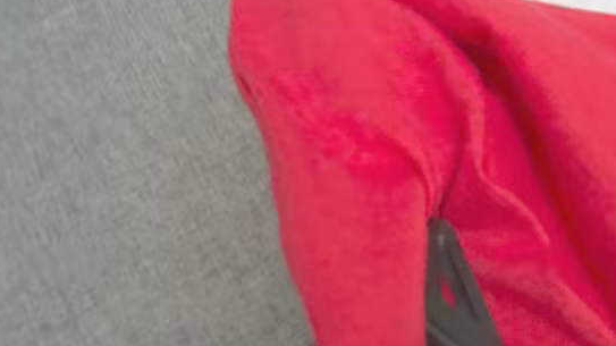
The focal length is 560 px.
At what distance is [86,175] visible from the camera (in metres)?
0.179

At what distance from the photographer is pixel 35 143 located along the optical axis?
0.185 meters

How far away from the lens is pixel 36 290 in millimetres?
169

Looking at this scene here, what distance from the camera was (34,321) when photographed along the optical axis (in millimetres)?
166

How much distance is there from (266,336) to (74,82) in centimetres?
10.4

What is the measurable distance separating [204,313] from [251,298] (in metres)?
0.013

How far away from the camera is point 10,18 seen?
20.4cm

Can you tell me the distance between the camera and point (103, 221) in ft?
0.569

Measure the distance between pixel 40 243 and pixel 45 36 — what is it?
7.2cm

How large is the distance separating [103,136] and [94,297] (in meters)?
0.050

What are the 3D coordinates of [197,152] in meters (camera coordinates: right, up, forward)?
(-0.033, 0.006, 0.178)

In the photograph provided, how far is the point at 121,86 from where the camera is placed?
0.619 feet

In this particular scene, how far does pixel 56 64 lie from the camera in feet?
0.639

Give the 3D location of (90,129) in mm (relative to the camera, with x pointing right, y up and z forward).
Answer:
(-67, 13, 185)

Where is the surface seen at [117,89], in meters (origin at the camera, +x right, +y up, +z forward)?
(-0.060, 0.027, 0.189)

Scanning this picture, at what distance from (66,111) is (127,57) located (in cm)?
2.6

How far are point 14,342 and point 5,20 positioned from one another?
0.108 metres

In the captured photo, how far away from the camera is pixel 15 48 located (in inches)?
7.83
